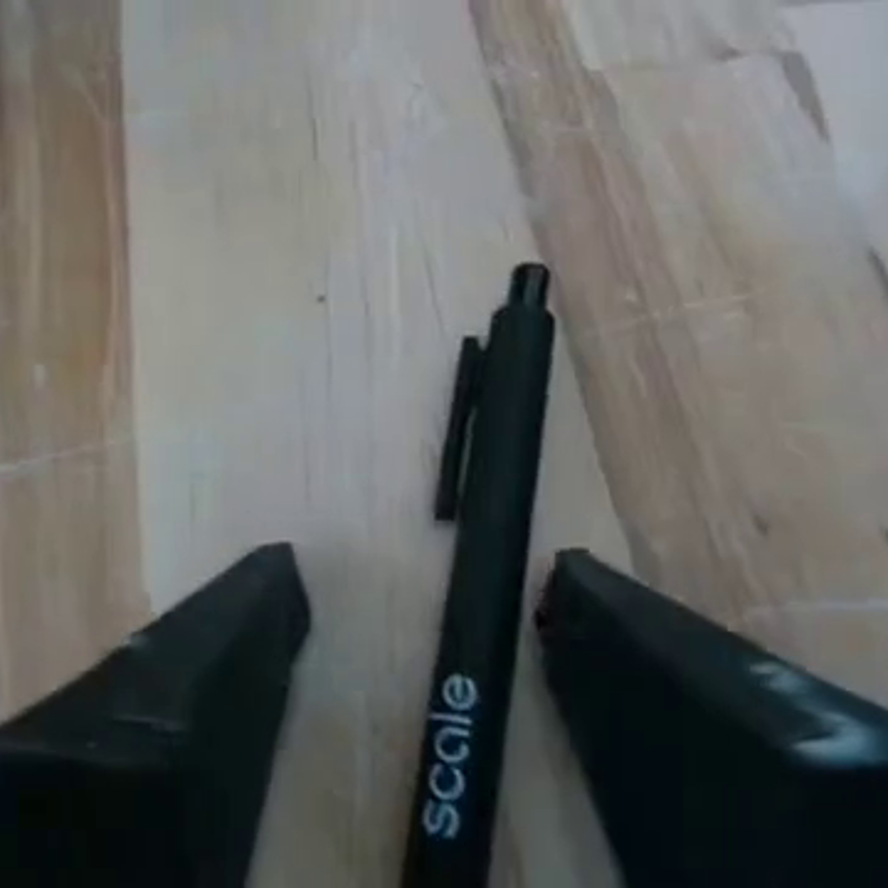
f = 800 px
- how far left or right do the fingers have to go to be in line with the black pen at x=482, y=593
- Right by 4 mm.
